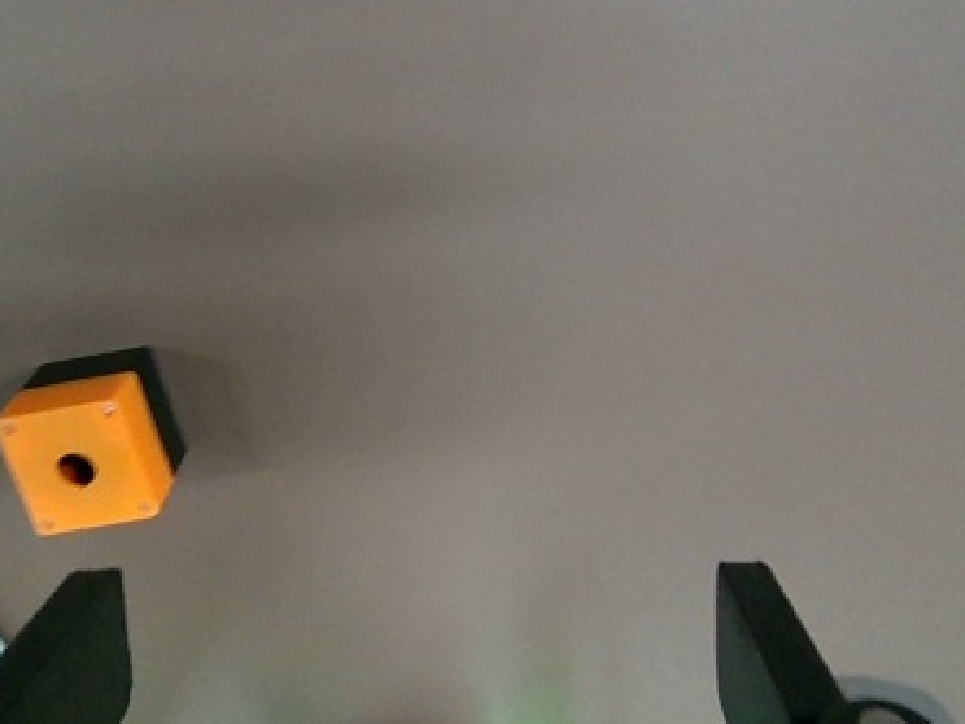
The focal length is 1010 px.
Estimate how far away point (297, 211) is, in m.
0.57
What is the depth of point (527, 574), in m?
0.66
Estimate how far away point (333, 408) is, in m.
0.61
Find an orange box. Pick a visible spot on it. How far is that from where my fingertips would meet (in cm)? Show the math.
Where the fingertips would meet: pixel (422, 582), depth ≈ 16.4 cm
Orange box: pixel (86, 434), depth ≈ 54.5 cm
Forward = object depth - fingertip depth = 54.5 - 16.4 = 38.1 cm
Right of the fingertips ≈ -20.8 cm
Down from the fingertips ≈ 5.9 cm
Total distance = √(forward² + right² + down²) = √(38.1² + (-20.8)² + 5.9²) = 43.8 cm
